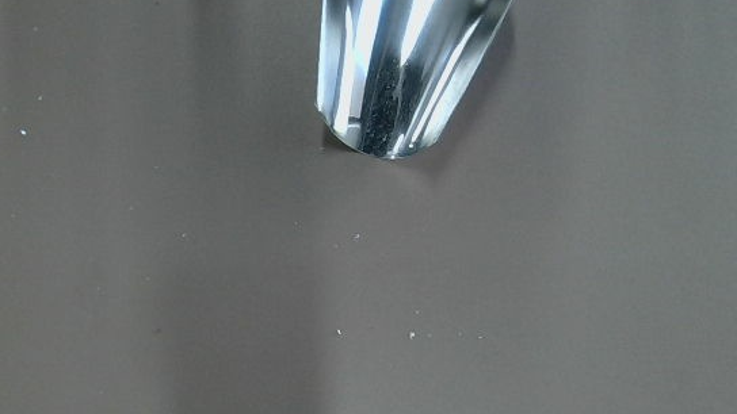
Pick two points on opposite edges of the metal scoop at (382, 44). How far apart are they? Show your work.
Actual span ≈ 8.5 cm
Edge pixels: (322, 40), (485, 51)
Span in the image = sqrt((485 - 322)^2 + (51 - 40)^2) = 163 px
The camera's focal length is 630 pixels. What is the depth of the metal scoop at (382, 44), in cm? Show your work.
Depth = focal length * actual span / span in the image = 630 * 8.5 / 163 = 32.9 cm
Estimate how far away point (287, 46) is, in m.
0.362
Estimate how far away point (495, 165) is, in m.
0.346
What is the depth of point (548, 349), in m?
0.341
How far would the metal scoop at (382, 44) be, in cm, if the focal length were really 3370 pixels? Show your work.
Depth = focal length * actual span / span in the image = 3370 * 8.5 / 163 = 175.7 cm
